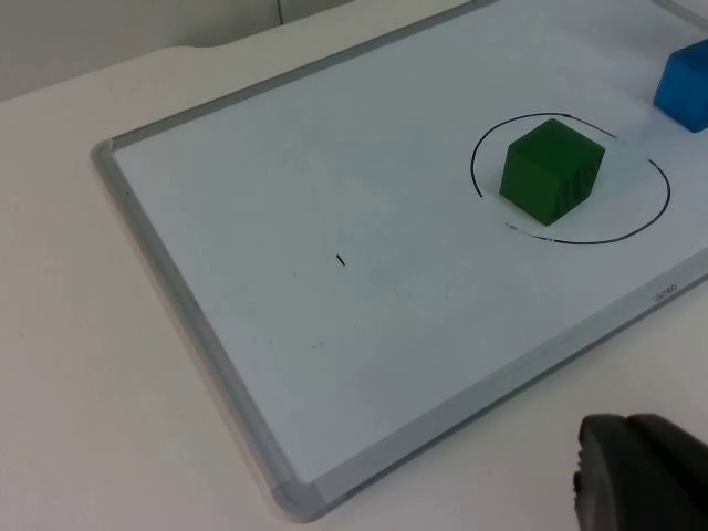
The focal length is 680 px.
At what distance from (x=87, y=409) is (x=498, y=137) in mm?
387

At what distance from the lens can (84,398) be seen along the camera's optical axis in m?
0.442

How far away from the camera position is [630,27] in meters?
0.685

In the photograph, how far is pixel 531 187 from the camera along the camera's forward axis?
0.502 meters

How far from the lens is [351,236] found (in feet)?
1.706

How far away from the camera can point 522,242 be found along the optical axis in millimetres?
506

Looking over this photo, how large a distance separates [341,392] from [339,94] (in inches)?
12.55

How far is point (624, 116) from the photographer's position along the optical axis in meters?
0.593

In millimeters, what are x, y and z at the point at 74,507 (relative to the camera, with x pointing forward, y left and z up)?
(395, 164, -133)

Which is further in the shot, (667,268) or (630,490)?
(667,268)

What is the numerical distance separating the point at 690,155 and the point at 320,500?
406 mm

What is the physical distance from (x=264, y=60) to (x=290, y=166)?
170 mm

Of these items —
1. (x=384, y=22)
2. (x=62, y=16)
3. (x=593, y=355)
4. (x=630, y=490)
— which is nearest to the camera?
(x=630, y=490)

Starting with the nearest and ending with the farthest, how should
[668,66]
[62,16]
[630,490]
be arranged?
[630,490] < [668,66] < [62,16]

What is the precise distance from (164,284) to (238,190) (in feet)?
0.350

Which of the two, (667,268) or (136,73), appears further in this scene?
(136,73)

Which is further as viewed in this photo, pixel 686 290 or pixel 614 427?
pixel 686 290

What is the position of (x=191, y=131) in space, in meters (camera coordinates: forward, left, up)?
(0.615, 0.150, 0.132)

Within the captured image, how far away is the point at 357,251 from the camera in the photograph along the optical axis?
1.673 ft

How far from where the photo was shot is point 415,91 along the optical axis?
2.079ft

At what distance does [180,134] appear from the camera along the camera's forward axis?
0.612 metres

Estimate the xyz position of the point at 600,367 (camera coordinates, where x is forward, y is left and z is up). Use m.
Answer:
(0.439, -0.155, -0.058)

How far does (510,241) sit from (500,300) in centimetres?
5.7
